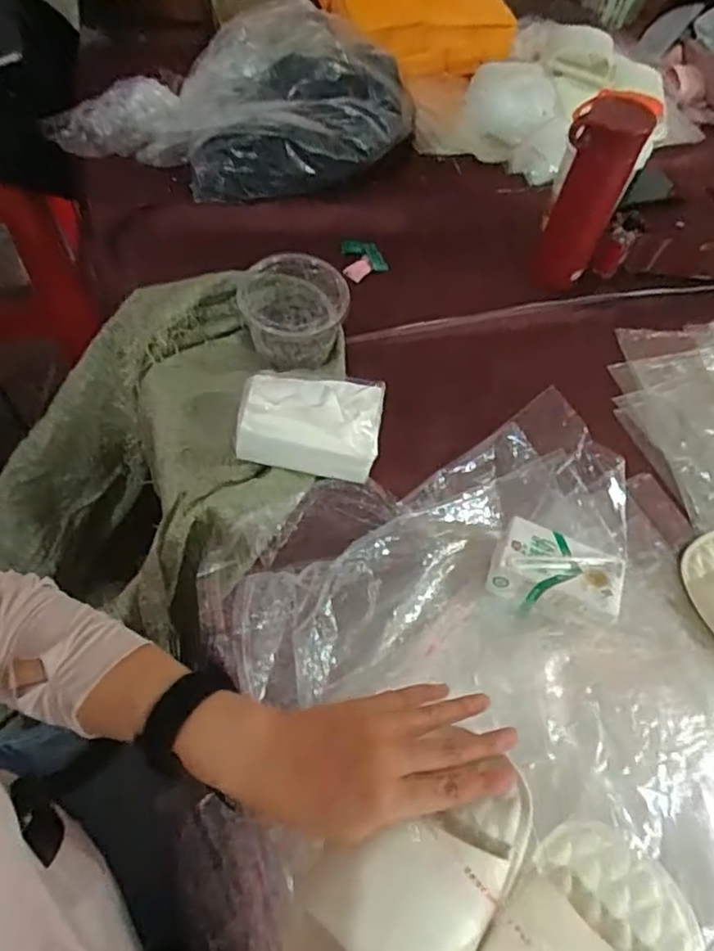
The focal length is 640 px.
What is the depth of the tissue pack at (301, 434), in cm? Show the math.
Edges: (237, 417), (379, 434)
Physical size ≈ 13.9 cm
Size in the image = √((379 - 237)² + (434 - 417)²) = 143 px
Distance from the camera = focal length × physical size / size in the image = 640 × 13.9 / 143 = 62.2 cm
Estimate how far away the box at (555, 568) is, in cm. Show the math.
Edges: (493, 552), (621, 602)
Physical size ≈ 12.4 cm
Size in the image = √((621 - 493)² + (602 - 552)²) = 137 px
Distance from the camera = focal length × physical size / size in the image = 640 × 12.4 / 137 = 57.9 cm
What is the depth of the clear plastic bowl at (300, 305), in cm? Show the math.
Edges: (292, 253), (292, 370)
Physical size ≈ 12.8 cm
Size in the image = 370 - 253 = 117 px
Distance from the camera = focal length × physical size / size in the image = 640 × 12.8 / 117 = 70.0 cm
